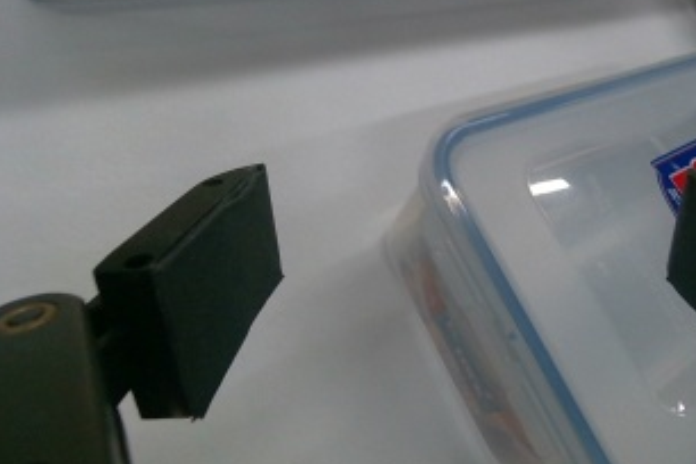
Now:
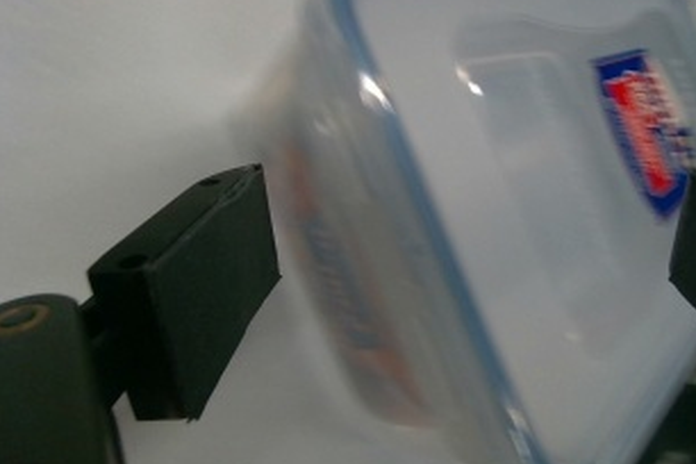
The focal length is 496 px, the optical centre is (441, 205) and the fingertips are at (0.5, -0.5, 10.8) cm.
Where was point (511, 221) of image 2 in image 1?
[589, 307]
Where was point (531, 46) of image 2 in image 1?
[591, 162]
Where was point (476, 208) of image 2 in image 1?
[555, 298]
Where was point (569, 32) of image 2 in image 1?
[628, 141]
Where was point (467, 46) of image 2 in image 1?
[535, 175]
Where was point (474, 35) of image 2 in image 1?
[540, 166]
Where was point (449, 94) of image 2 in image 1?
[524, 212]
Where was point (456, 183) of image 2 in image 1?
[536, 279]
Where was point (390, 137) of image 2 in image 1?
[479, 248]
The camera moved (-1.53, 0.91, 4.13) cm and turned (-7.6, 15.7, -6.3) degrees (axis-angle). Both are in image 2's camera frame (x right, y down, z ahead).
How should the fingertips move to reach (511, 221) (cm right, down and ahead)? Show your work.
Same point in image 1: (589, 307)
Lens distortion: small
Without the rotation = (589, 307) rotated by (7.6, -15.7, 6.3) degrees = (440, 244)
Shift in x = 440 − 511 = -71 px
Pixels from centre = 440 − 441 = -1 px
Depth = (focal length × move right − pixels from centre × move ahead) ÷ shift = (496 × (-1.53) − (-1) × 4.13) ÷ (-71) = (-758.88 − (-4.13)) ÷ (-71) = -754.75 ÷ (-71) = 10.6 cm
Right of the camera = (x − centre x) × depth ÷ focal length = (511 − 441) × 10.6 ÷ 496 = 1.5 cm
Down from the camera = (y − centre y) × depth ÷ focal length = (221 − 205) × 10.6 ÷ 496 = 0.3 cm
From the fingertips = (right, down, depth) − fingertips = (1.5, 0.3, 10.6) − (0.5, -0.5, 10.8) = (1.0, 0.8, -0.2) cm
Between the fingers? yes
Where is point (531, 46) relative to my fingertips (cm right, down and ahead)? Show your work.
Same point in image 1: (591, 162)
Lens distortion: small
Without the rotation = (591, 162) rotated by (7.6, -15.7, 6.3) degrees = (459, 107)
Shift in x = 459 − 531 = -72 px
Pixels from centre = 459 − 441 = 18 px
Depth = (focal length × move right − pixels from centre × move ahead) ÷ shift = (496 × (-1.53) − 18 × 4.13) ÷ (-72) = (-758.88 − 74.34) ÷ (-72) = -833.22 ÷ (-72) = 11.6 cm
Right of the camera = (x − centre x) × depth ÷ focal length = (531 − 441) × 11.6 ÷ 496 = 2.1 cm
Down from the camera = (y − centre y) × depth ÷ focal length = (46 − 205) × 11.6 ÷ 496 = -3.7 cm
From the fingertips = (right, down, depth) − fingertips = (2.1, -3.7, 11.6) − (0.5, -0.5, 10.8) = (1.6, -3.2, 0.8) cm
Between the fingers? no
